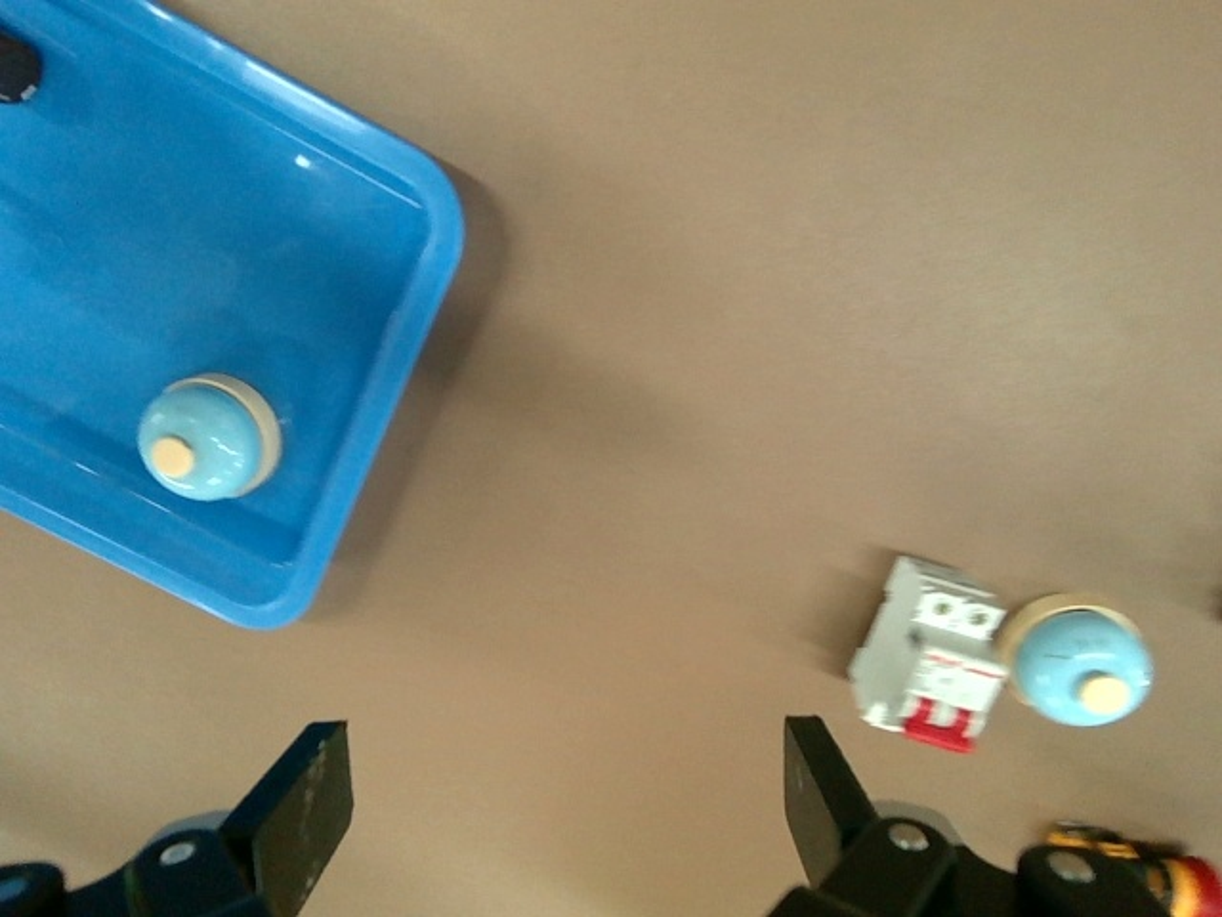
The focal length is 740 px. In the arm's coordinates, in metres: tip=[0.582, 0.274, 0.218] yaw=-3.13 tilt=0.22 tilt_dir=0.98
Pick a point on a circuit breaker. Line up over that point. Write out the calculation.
Circuit breaker: pixel (930, 652)
Where the gripper would land: (643, 454)
Offset right in the image ≈ 0.131 m
Offset up in the image ≈ -0.070 m
Image right, in the arm's axes = (cos(yaw), sin(yaw)) = (cos(-3.13), sin(-3.13)) = (-1.000, -0.012)
Image up, in the arm's axes = (-sin(yaw), cos(yaw)) = (0.012, -1.000)
Move = offset right × image right + offset up × image up = 0.131 × (-1.000, -0.012) + (-0.070) × (0.012, -1.000) = (-0.132, 0.068) m
New position = tip + move = (0.582, 0.274) + (-0.132, 0.068) = (0.450, 0.342) m
Length of the move = √((-0.132)² + 0.068²) = 0.148 m
Already lined up (within 0.02 m)? 0.148 ≥ 0.02, so no
